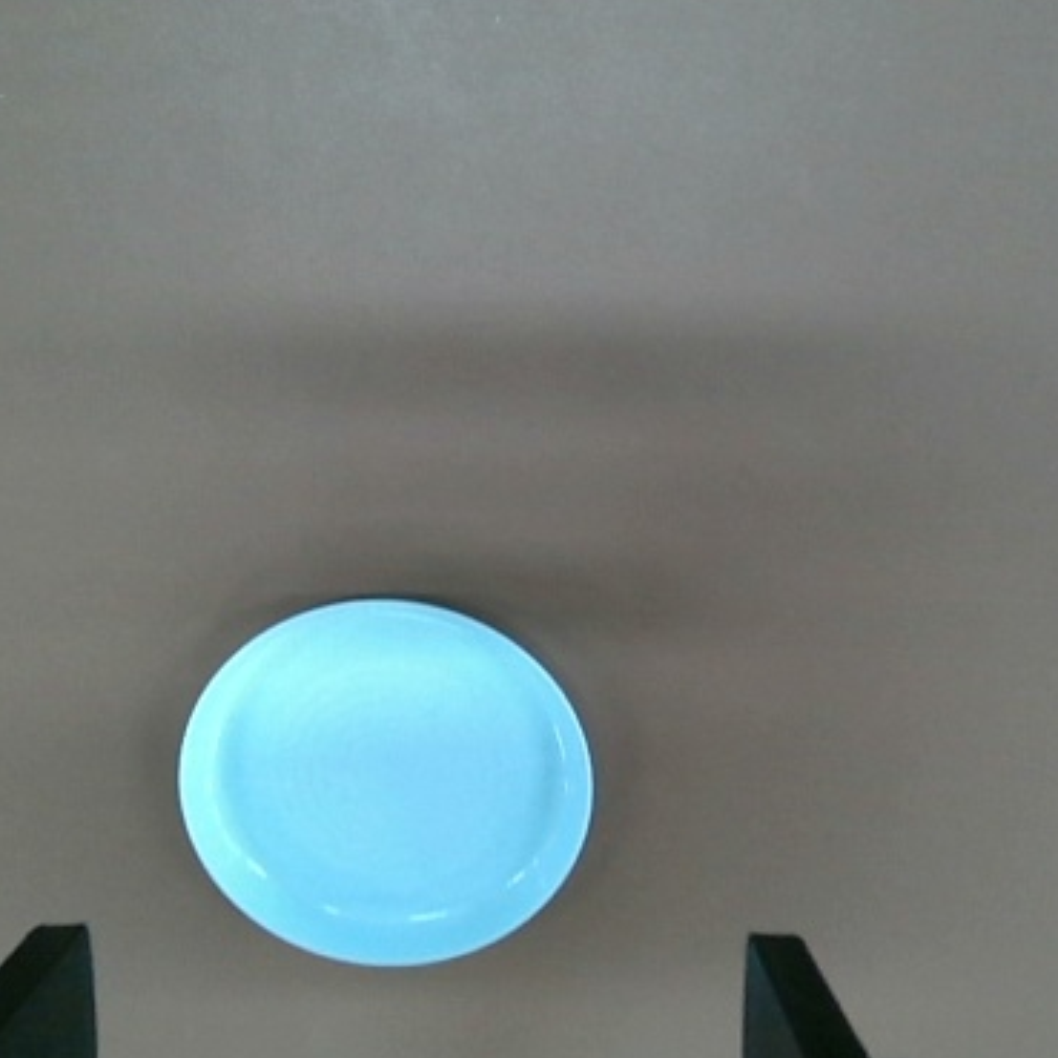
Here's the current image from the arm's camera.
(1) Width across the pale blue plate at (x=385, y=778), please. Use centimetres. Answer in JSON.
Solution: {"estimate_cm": 19.0}
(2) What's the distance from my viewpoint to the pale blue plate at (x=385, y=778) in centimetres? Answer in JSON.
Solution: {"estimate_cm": 51.7}
